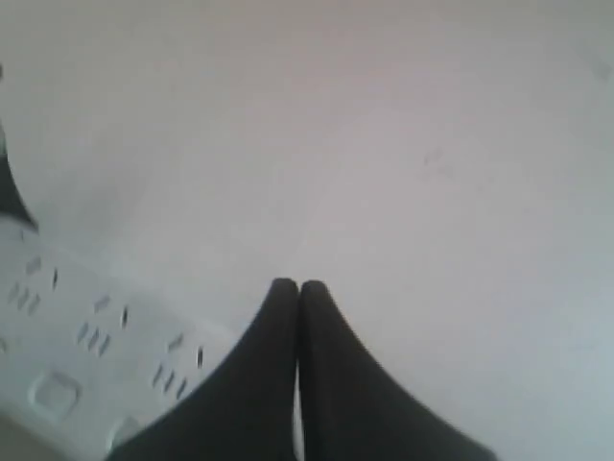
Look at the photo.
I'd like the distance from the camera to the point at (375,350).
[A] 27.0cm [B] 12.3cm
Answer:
[A] 27.0cm
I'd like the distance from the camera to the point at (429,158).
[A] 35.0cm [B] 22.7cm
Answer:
[A] 35.0cm
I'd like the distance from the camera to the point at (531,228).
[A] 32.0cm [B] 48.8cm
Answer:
[A] 32.0cm
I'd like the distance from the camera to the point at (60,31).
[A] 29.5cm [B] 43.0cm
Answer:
[B] 43.0cm
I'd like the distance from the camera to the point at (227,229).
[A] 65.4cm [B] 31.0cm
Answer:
[B] 31.0cm
